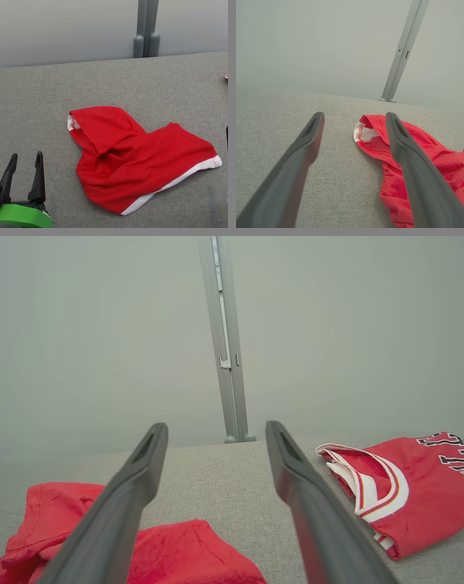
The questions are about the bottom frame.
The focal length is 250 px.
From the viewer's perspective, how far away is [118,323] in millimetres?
703

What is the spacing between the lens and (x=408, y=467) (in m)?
0.336

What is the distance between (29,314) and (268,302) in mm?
727

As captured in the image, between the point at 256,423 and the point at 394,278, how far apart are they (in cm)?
53.2

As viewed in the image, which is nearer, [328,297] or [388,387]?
[328,297]

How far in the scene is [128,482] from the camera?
0.238ft

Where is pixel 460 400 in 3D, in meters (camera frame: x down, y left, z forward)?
(-0.027, -0.665, 0.763)

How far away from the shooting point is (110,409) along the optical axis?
79.7cm

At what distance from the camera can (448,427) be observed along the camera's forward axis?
2.597 ft

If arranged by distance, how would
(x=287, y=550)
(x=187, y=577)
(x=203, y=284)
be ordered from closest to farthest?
(x=187, y=577) < (x=287, y=550) < (x=203, y=284)

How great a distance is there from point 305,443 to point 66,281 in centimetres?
77.7

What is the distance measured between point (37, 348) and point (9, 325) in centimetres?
11.2

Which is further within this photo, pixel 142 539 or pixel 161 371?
pixel 161 371

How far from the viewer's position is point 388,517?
10.46 inches

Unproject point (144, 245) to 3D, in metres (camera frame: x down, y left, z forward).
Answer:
(-0.441, 0.235, 0.632)

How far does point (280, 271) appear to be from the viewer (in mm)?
659

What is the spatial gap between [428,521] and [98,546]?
0.318 meters

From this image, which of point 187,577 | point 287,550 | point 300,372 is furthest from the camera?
point 300,372

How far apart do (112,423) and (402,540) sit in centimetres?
81.3

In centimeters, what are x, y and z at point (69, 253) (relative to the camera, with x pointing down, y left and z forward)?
(-44.4, 45.6, 63.6)

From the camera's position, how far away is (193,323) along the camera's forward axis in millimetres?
701

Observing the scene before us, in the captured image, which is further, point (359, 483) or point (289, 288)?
point (289, 288)

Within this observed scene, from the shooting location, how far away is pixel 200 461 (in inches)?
17.65
